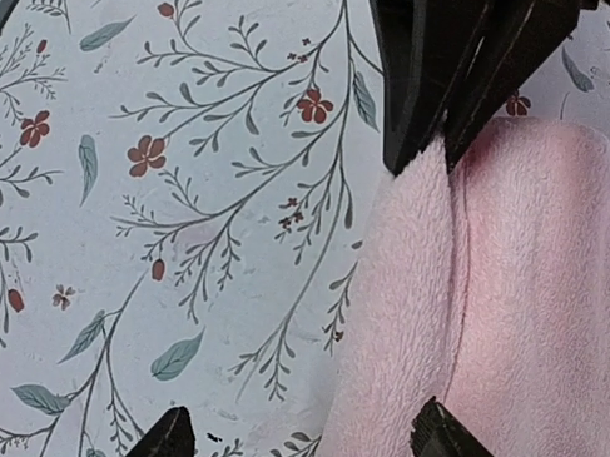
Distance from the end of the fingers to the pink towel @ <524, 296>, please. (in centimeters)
~9.5 centimetres
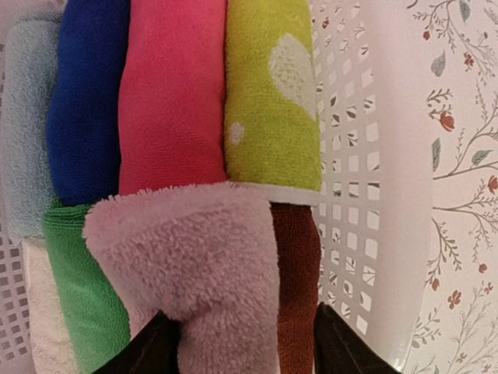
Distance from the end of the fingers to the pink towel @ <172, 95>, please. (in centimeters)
~9.9 centimetres
